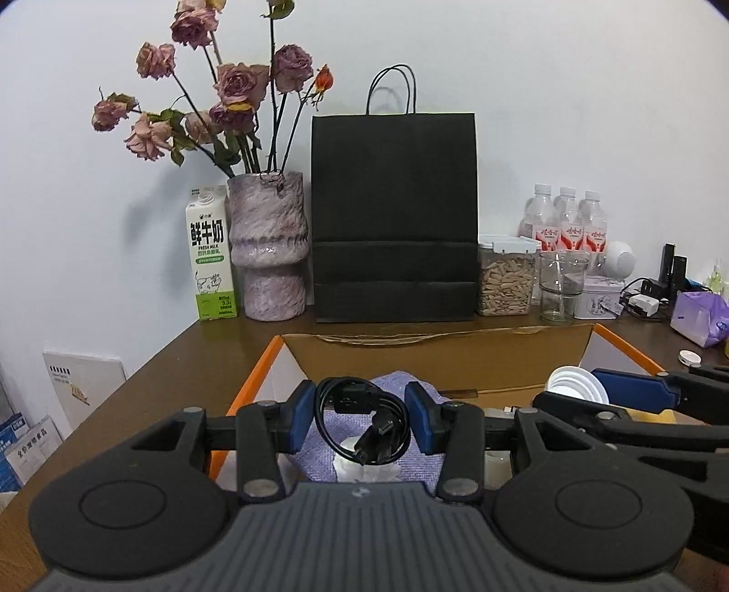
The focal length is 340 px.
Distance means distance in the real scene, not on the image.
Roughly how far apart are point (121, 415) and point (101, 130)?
46.2 centimetres

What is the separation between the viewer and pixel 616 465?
0.053m

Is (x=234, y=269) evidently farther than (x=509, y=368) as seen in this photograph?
Yes

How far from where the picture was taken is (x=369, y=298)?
0.535 metres

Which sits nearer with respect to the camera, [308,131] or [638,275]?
[308,131]

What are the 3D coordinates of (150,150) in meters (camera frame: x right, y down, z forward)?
(-0.297, -0.217, 0.374)

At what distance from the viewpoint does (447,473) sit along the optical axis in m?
0.064

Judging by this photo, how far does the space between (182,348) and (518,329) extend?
45.2 cm

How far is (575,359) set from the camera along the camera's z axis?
0.319 m

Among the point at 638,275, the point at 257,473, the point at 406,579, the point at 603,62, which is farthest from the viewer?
the point at 638,275

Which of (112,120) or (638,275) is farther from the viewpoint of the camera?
(638,275)

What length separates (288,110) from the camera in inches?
21.24

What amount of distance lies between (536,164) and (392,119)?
309 millimetres

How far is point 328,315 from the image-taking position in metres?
0.545

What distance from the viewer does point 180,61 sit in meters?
0.508

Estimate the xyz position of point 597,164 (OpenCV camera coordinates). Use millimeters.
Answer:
(494, -295, 545)

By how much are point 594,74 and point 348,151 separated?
58.8 centimetres

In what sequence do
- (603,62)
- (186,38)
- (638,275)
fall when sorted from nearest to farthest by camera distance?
1. (186,38)
2. (603,62)
3. (638,275)

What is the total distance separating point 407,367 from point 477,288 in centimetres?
28.9

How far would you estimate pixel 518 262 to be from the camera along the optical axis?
20.29 inches

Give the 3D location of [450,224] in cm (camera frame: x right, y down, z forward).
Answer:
(13.3, -12.2, 49.8)

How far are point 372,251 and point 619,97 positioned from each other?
67.5 cm

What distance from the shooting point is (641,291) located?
0.594 metres
